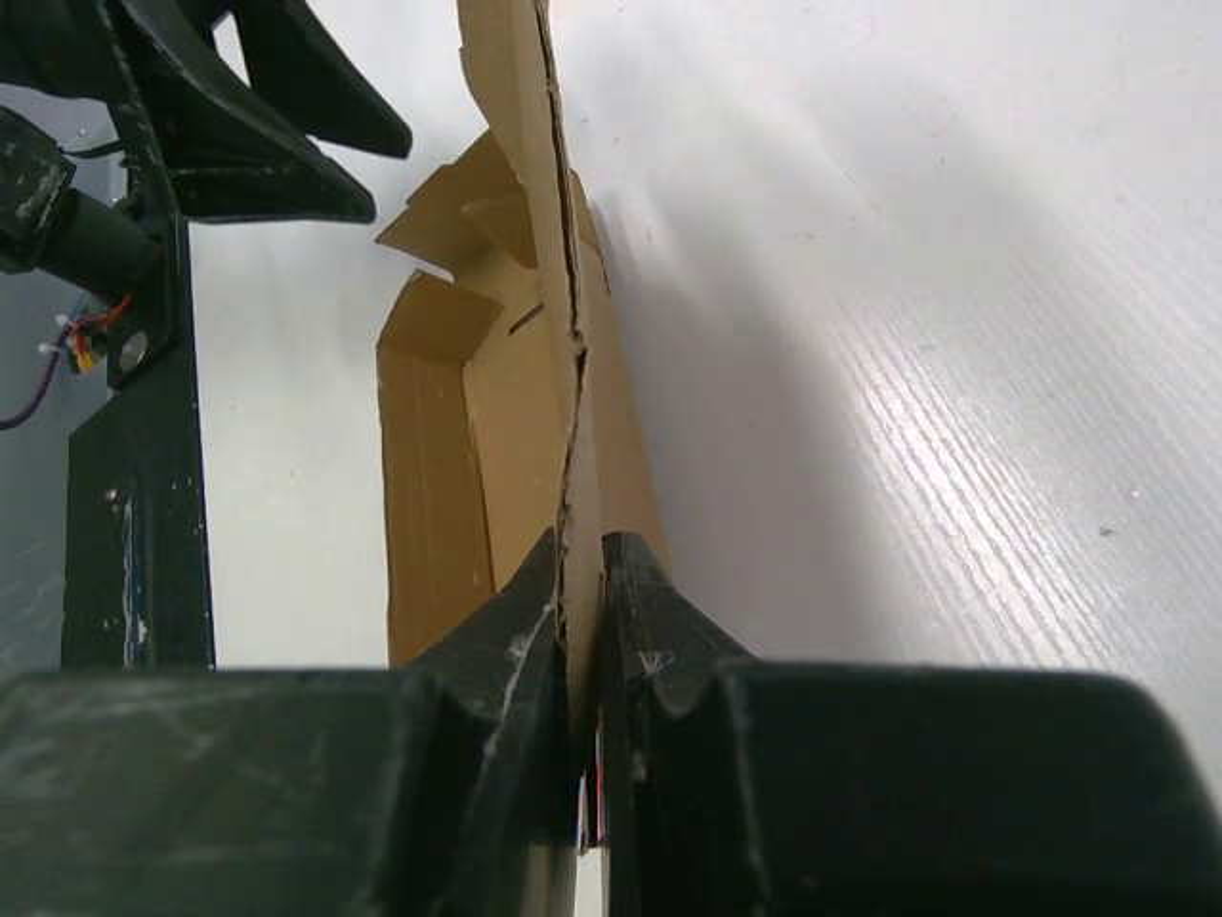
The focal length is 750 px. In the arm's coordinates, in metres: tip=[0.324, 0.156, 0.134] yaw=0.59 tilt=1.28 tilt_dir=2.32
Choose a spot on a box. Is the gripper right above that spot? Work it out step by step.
Box: pixel (510, 434)
Going straight down, the gripper lands at: (777, 628)
Offset right in the image ≈ -0.111 m
Offset up in the image ≈ 0.091 m
Image right, in the arm's axes = (cos(yaw), sin(yaw)) = (cos(0.59), sin(0.59)) = (0.831, 0.556)
Image up, in the arm's axes = (-sin(yaw), cos(yaw)) = (-0.556, 0.831)
Move = offset right · image right + offset up · image up = -0.111 · (0.831, 0.556) + 0.091 · (-0.556, 0.831) = (-0.143, 0.014) m
Target = tip + move = (0.324, 0.156) + (-0.143, 0.014) = (0.181, 0.170) m
Distance to move = √((-0.143)² + 0.014²) = 0.144 m
Lined up (within 0.02 m)? 0.144 ≥ 0.02, so no
